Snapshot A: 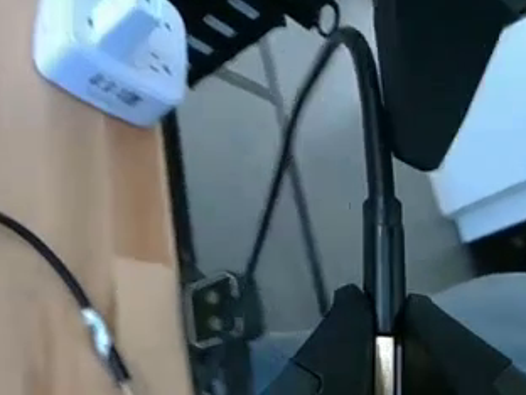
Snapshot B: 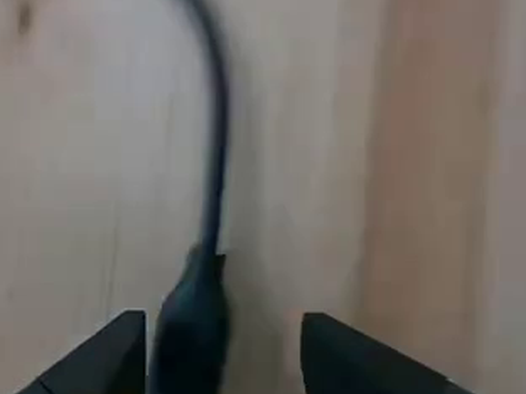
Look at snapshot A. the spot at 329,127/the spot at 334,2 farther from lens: The spot at 329,127
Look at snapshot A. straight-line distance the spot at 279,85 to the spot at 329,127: 0.35 m
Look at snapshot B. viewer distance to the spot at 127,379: 0.07 m
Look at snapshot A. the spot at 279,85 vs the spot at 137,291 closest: The spot at 137,291
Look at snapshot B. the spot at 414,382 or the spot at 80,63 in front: The spot at 414,382
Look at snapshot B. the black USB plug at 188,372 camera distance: 0.11 m
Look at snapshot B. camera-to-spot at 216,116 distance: 0.13 m
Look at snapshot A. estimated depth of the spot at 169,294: 0.40 m
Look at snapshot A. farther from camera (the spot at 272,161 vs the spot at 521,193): The spot at 521,193
